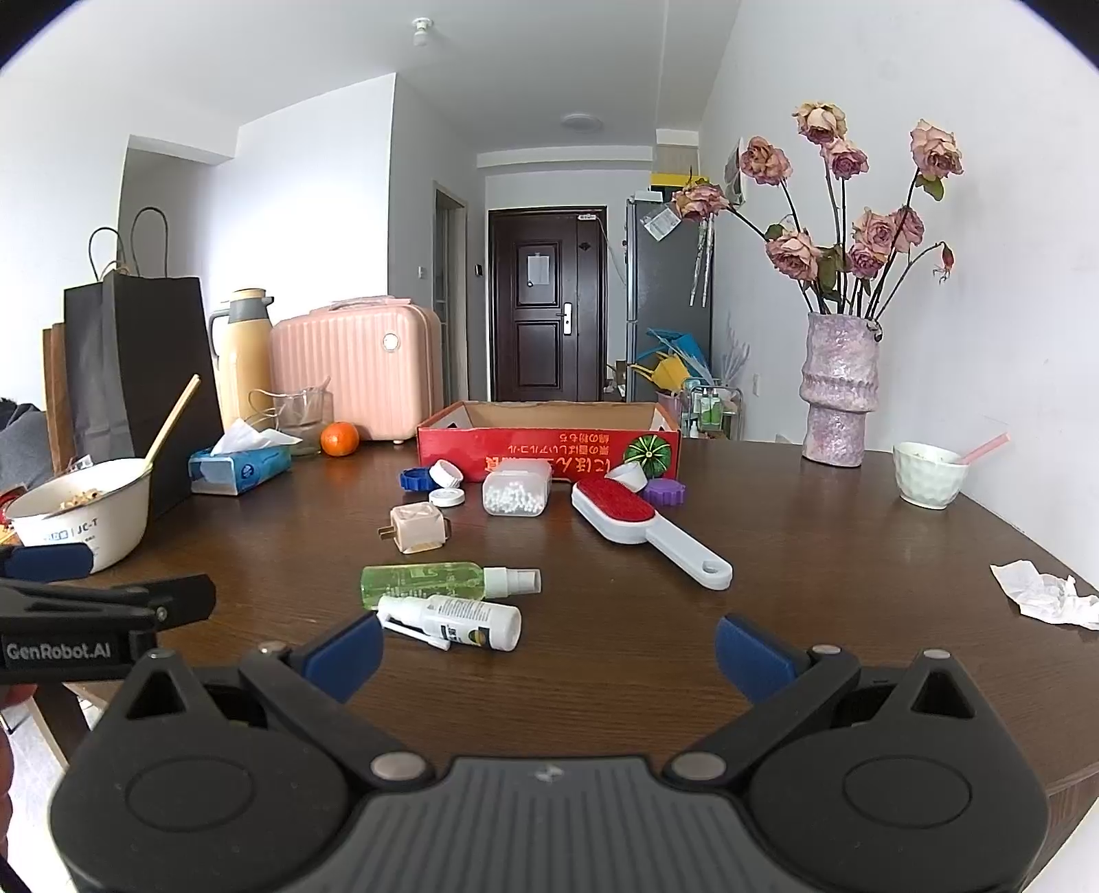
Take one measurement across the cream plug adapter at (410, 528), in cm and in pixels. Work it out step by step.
True span ~ 6.6 cm
Opposite edges: (379, 535), (448, 521)
Span in the image = sqrt((448 - 379)**2 + (535 - 521)**2) = 70 px
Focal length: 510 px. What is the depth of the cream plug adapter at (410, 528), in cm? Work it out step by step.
Distance = focal length * true span / span in the image = 510 * 6.6 / 70 = 48.1 cm
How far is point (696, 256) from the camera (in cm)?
295.6
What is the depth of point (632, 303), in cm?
315.6
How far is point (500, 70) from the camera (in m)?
2.444
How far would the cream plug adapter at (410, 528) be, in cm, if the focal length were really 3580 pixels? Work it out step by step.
Distance = focal length * true span / span in the image = 3580 * 6.6 / 70 = 337.5 cm
